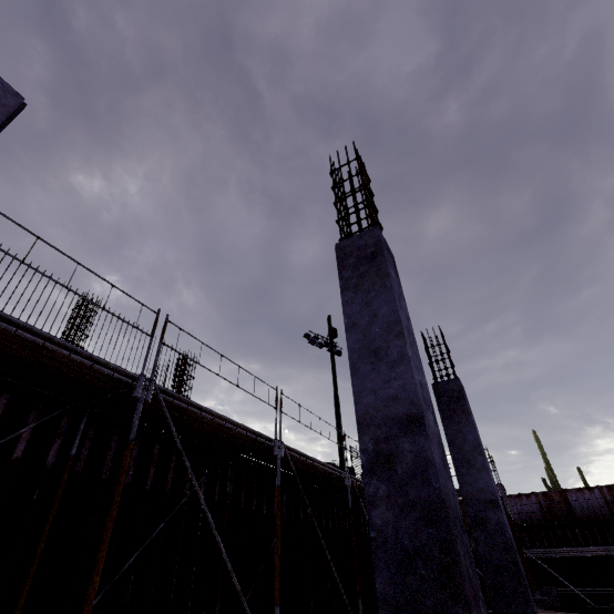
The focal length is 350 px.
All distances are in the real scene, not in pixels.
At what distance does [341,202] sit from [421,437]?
12.9ft

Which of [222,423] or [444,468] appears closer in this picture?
[444,468]

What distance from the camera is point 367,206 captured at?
486cm

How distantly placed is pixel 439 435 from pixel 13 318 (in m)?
5.11

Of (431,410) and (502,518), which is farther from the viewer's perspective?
(502,518)

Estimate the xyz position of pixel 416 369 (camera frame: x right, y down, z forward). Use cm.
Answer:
(104, 60, 343)

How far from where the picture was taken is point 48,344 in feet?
15.0

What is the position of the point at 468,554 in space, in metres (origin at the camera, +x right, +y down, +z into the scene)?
(1.22, 1.88, 2.72)

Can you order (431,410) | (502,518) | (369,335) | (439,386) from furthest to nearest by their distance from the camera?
(439,386)
(502,518)
(369,335)
(431,410)

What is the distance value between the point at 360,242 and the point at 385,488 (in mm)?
2792

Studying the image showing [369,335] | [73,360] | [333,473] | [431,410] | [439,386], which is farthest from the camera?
[333,473]

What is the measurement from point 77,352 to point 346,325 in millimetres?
3990

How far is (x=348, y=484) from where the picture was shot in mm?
11127

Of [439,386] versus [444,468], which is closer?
[444,468]

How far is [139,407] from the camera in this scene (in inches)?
215

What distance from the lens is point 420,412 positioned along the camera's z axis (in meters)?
3.03

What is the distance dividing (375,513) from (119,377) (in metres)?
4.29

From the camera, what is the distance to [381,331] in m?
3.64

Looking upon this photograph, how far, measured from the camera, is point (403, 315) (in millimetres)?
3904

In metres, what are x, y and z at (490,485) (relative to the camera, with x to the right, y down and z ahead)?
(3.39, 3.32, 6.68)

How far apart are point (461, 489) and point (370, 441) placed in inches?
198

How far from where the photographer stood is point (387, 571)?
8.39 ft

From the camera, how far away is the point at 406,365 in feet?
10.9
